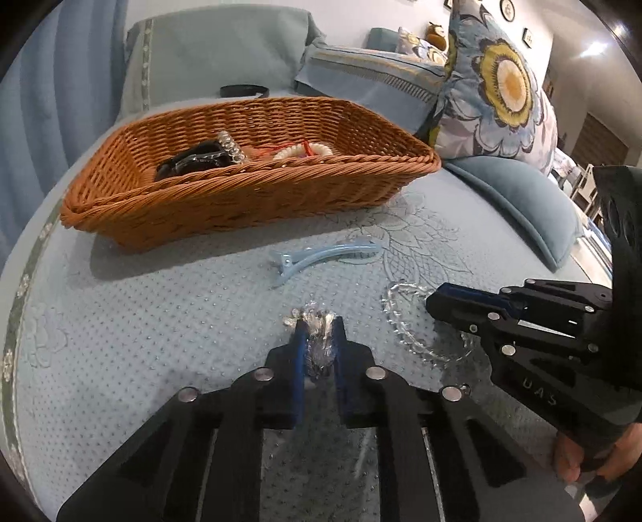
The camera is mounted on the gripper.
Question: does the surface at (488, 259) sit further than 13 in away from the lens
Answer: no

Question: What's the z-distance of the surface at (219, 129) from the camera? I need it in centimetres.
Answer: 23.2 cm

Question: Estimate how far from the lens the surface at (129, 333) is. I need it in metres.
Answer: 0.108 m

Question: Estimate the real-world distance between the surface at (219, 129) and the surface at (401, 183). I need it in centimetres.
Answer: 20.6 cm

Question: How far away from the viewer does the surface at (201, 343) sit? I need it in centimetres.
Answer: 11.5 cm

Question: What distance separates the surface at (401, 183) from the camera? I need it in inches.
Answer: 7.4 in

